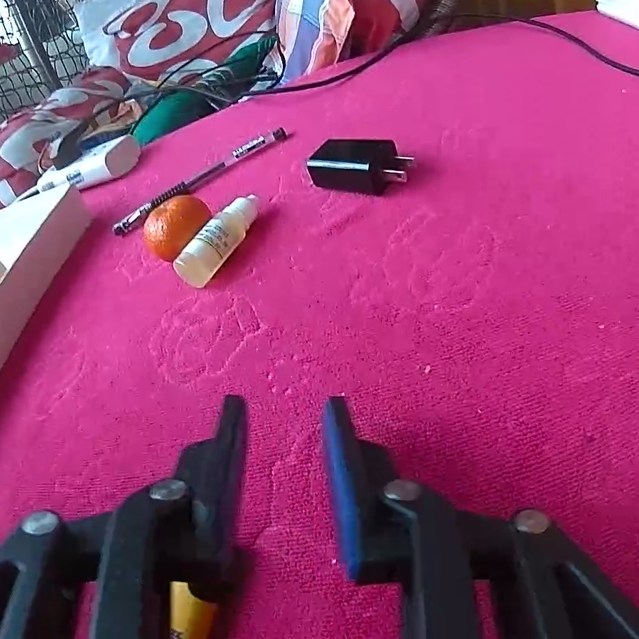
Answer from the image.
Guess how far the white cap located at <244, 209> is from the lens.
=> Approximately 9.1 inches.
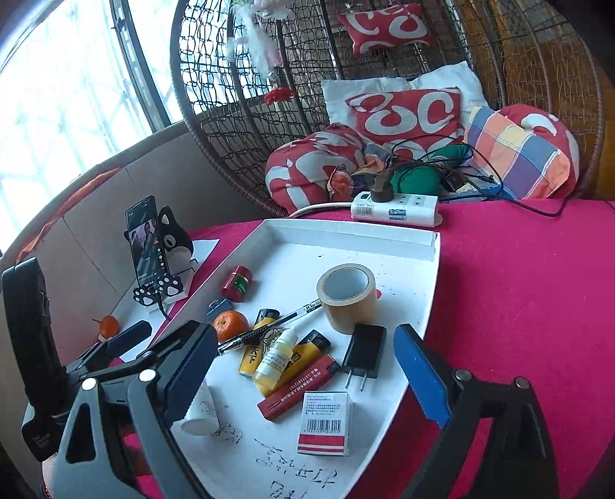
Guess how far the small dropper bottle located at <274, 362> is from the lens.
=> Approximately 7.2 inches.
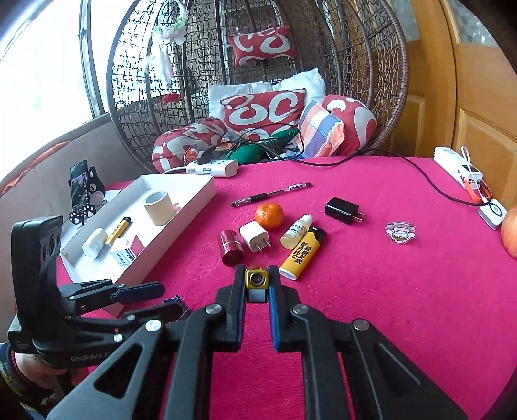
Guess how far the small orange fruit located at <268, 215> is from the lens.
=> Approximately 10.6 inches.
